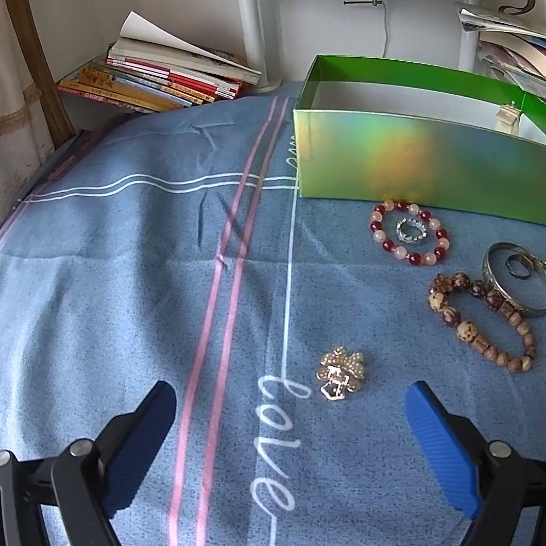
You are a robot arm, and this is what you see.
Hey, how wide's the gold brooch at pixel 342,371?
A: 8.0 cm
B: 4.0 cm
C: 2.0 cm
C

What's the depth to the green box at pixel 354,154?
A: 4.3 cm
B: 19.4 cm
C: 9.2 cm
B

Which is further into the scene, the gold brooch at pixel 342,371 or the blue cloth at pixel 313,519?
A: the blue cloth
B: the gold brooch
B

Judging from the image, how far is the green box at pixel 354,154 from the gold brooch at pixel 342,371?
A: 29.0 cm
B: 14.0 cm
B

